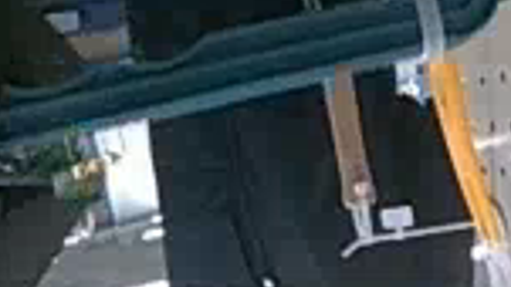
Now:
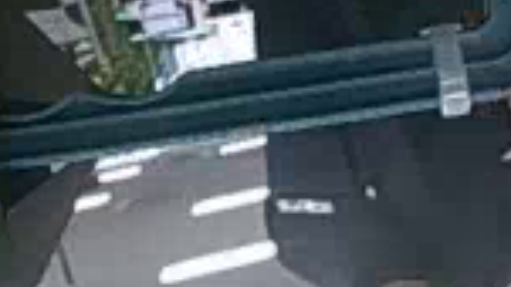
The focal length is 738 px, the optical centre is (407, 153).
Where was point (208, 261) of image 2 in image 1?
out of view
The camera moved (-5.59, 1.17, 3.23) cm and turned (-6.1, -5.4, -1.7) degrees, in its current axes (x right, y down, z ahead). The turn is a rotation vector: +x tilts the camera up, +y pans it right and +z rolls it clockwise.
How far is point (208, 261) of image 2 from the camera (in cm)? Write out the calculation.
Same point in image 1: out of view, so can't triangulate
Estimated depth: about 490.1 cm
